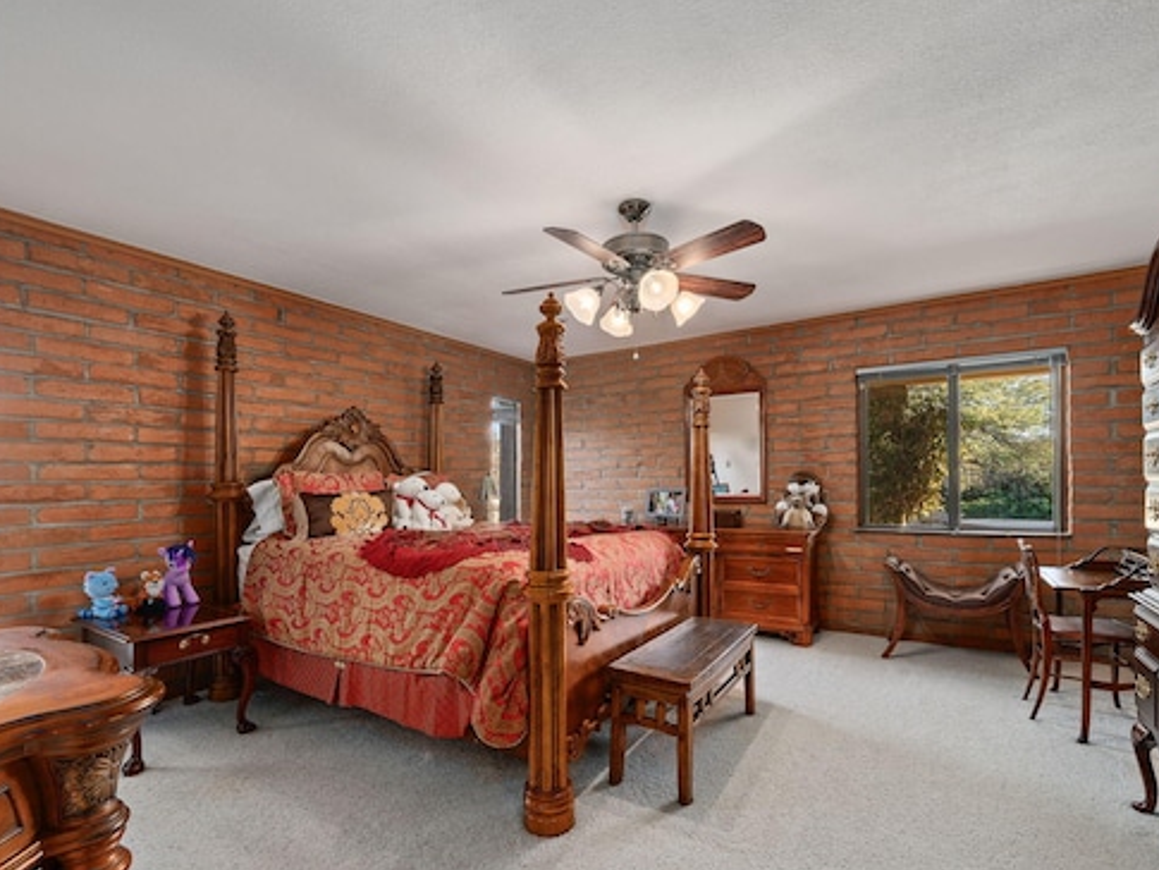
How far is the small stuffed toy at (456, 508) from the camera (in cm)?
435.0
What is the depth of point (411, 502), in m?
4.078
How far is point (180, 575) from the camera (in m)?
3.143
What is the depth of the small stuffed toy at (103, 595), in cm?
287.5
